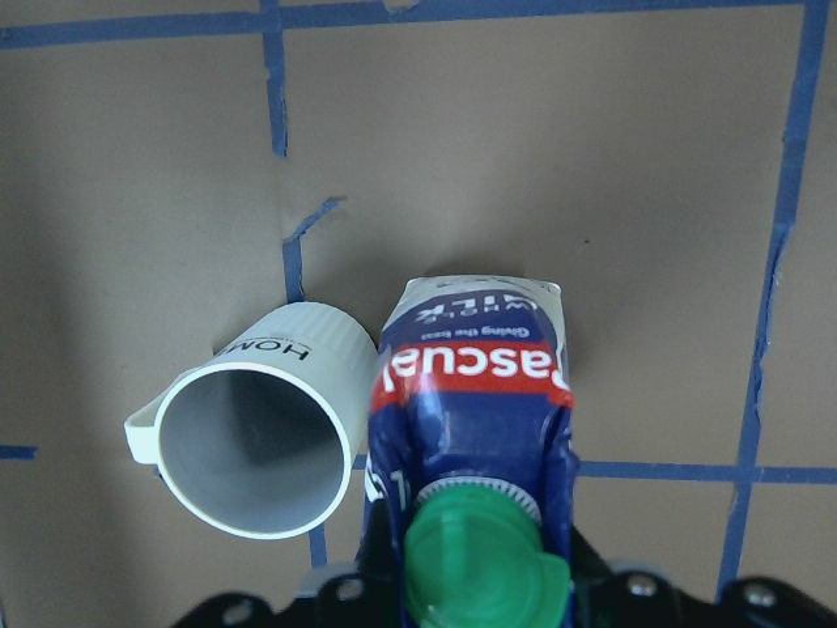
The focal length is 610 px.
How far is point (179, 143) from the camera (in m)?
0.309
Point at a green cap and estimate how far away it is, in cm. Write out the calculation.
Location: (480, 572)
Endpoints: (406, 556), (553, 556)
Span in pixels = 553 - 406 = 147 px
Real span ≈ 3.0 cm
Distance = focal length × real span / span in pixels = 610 × 3.0 / 147 = 12.4 cm
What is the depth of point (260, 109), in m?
0.300
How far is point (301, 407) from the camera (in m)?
0.345
